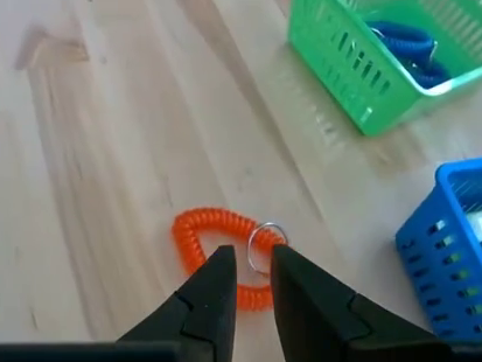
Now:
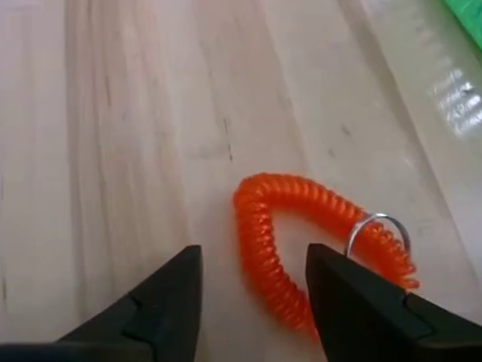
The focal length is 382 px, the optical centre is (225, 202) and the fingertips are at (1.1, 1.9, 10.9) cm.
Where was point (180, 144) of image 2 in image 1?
[134, 199]
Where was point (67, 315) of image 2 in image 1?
[79, 325]
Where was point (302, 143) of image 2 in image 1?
[219, 184]
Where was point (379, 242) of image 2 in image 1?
[269, 240]
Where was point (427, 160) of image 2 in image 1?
[305, 183]
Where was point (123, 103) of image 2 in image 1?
[90, 175]
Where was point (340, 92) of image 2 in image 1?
[241, 143]
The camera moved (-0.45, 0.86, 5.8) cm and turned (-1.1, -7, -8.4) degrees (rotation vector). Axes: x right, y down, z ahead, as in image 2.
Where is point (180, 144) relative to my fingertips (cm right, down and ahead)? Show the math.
Same point in image 1: (134, 199)
Lens distortion: small
Without the rotation = (134, 199) rotated by (1.1, 7, 8.4) degrees = (184, 182)
Parallax in y = 182 − 144 = 38 px
Pixels from centre = 182 − 202 = -20 px
Depth = (focal length × move down − pixels from centre × move ahead) ÷ parallax = (382 × 0.86 − (-20) × 5.8) ÷ 38 = (328.52 − (-116)) ÷ 38 = 444.52 ÷ 38 = 11.7 cm
Right of the camera = (x − centre x) × depth ÷ focal length = (180 − 225) × 11.7 ÷ 382 = -1.4 cm
Down from the camera = (y − centre y) × depth ÷ focal length = (144 − 202) × 11.7 ÷ 382 = -1.8 cm
From the fingertips = (right, down, depth) − fingertips = (-1.4, -1.8, 11.7) − (1.1, 1.9, 10.9) = (-2.5, -3.7, 0.8) cm
If I closed now, would that point be between the fingertips? no
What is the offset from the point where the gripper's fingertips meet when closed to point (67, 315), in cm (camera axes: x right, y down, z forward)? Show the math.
Same point in image 1: (79, 325)
Lens distortion: small
Without the rotation = (79, 325) rotated by (1.1, 7, 8.4) degrees = (116, 294)
Parallax in x = 116 − 67 = 49 px
Pixels from centre = 116 − 225 = -109 px
Depth = (focal length × move right − pixels from centre × move ahead) ÷ parallax = (382 × (-0.45) − (-109) × 5.8) ÷ 49 = (-171.9 − (-632.2)) ÷ 49 = 460.3 ÷ 49 = 9.4 cm
Right of the camera = (x − centre x) × depth ÷ focal length = (67 − 225) × 9.4 ÷ 382 = -3.9 cm
Down from the camera = (y − centre y) × depth ÷ focal length = (315 − 202) × 9.4 ÷ 382 = 2.8 cm
From the fingertips = (right, down, depth) − fingertips = (-3.9, 2.8, 9.4) − (1.1, 1.9, 10.9) = (-5.0, 0.9, -1.5) cm
If I closed now, would that point be between the fingertips? maybe
